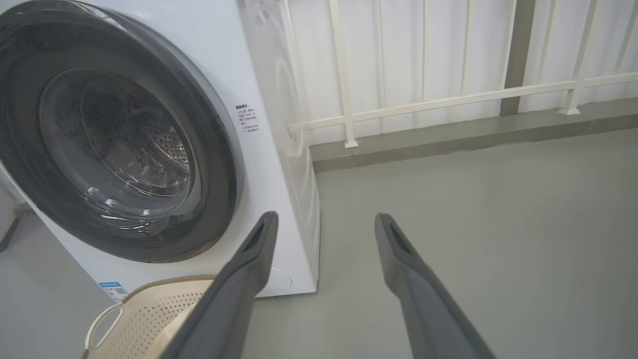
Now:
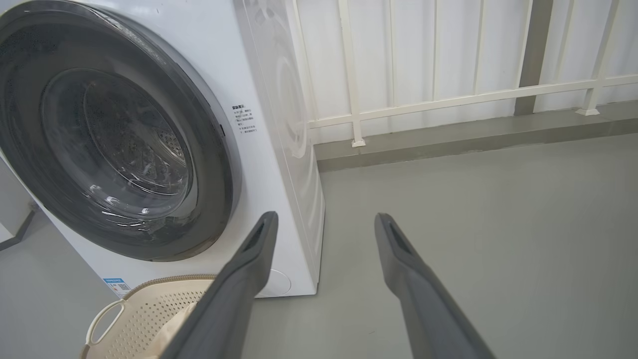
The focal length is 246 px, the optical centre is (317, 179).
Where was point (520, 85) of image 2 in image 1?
[505, 86]
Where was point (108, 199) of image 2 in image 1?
[108, 202]
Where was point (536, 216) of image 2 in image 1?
[524, 211]
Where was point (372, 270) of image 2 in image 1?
[370, 266]
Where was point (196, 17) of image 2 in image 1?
[201, 19]
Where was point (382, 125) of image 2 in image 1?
[373, 127]
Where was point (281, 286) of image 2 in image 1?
[282, 285]
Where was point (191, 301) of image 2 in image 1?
[191, 303]
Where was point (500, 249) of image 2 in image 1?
[491, 242]
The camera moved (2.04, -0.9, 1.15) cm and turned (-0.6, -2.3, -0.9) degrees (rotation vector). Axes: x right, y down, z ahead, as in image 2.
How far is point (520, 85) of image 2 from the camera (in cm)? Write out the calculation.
In image 1: (505, 86)
Lens distortion: too large to triangulate
Depth ≈ 105.7 cm
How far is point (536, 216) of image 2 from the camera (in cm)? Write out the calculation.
In image 1: (524, 211)
Lens distortion: too large to triangulate
Depth ≈ 70.3 cm
